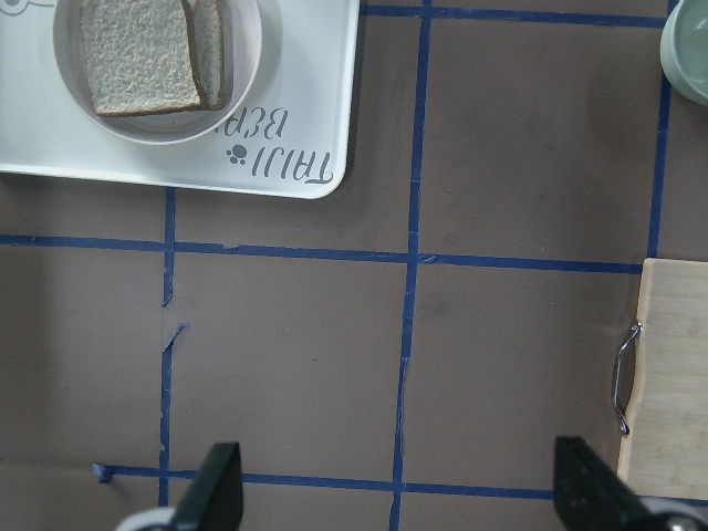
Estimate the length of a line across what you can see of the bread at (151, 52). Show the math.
Actual size ≈ 10.5 cm
Opposite edges: (84, 61), (193, 48)
Apparent size = √((193 - 84)² + (61 - 48)²) = 110 px
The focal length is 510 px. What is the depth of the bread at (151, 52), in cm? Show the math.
Depth = focal length × actual size / apparent size = 510 × 10.5 / 110 = 48.7 cm
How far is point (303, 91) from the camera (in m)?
0.50
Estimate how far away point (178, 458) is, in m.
0.53
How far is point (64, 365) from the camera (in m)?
0.52
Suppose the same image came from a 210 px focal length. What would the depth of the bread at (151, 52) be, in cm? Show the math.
Depth = focal length × actual size / apparent size = 210 × 10.5 / 110 = 20.0 cm
